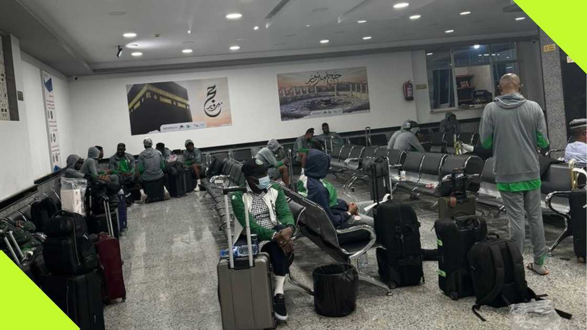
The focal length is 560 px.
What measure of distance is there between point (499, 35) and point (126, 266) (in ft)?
46.2

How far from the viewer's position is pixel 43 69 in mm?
11500

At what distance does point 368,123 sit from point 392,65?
77.6 inches

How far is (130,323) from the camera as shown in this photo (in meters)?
4.44

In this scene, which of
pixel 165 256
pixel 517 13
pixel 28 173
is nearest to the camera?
pixel 165 256

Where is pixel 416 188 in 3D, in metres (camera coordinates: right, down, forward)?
(1.78, 0.34, 8.08)

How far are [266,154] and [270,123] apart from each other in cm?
627

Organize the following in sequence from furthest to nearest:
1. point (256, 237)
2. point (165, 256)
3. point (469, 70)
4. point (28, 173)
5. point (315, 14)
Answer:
point (469, 70), point (315, 14), point (28, 173), point (165, 256), point (256, 237)

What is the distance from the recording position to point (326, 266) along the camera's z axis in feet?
14.2

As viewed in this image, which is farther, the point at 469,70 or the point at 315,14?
the point at 469,70

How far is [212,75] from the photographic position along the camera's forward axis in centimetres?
1598

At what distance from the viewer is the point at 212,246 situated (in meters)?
7.16

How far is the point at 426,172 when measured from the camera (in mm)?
8516

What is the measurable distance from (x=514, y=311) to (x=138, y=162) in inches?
426

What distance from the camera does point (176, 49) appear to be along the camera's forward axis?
13.4 metres

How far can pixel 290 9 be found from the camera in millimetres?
9461

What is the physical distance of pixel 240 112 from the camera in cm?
1623

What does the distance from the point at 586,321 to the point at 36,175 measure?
8.68 metres

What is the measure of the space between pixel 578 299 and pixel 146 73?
13514 mm

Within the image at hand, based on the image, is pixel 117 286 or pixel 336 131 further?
pixel 336 131

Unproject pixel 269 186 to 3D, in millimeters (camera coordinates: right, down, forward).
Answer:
(-194, 173, 4469)

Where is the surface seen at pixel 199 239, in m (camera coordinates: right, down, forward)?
(-1.30, 1.03, 7.75)

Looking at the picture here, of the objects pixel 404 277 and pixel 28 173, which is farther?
pixel 28 173
